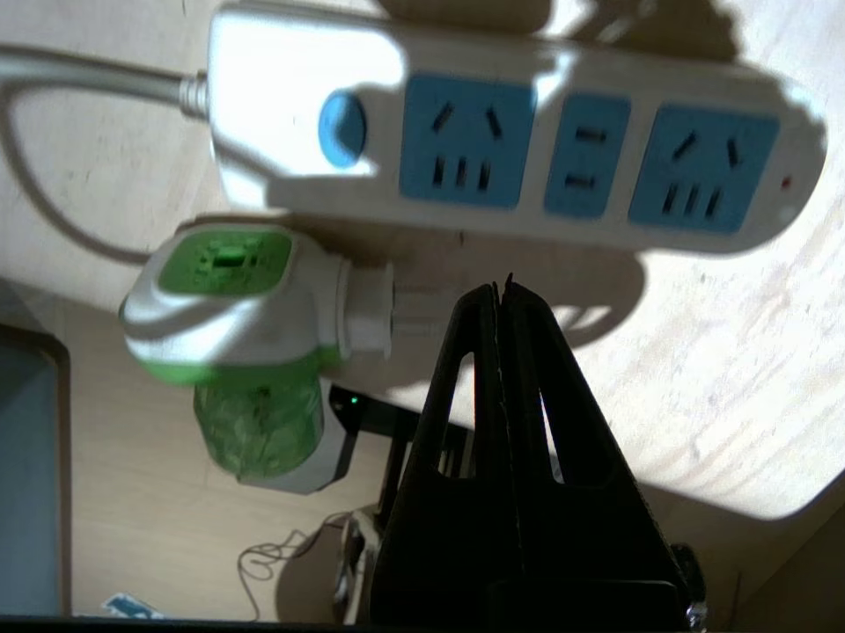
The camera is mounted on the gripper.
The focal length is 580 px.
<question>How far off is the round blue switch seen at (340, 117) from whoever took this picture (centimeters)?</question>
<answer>Looks like 15.7 cm.</answer>
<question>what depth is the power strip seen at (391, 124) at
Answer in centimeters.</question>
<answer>The power strip seen at (391, 124) sits about 15.8 cm away.</answer>
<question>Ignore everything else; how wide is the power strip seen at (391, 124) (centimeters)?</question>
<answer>About 5.4 cm.</answer>
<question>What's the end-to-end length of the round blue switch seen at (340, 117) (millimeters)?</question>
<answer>Estimated 20 mm.</answer>
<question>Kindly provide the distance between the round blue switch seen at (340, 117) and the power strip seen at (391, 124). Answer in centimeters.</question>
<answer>They're about 1.4 cm apart.</answer>
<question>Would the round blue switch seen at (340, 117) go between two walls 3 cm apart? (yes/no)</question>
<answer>yes</answer>
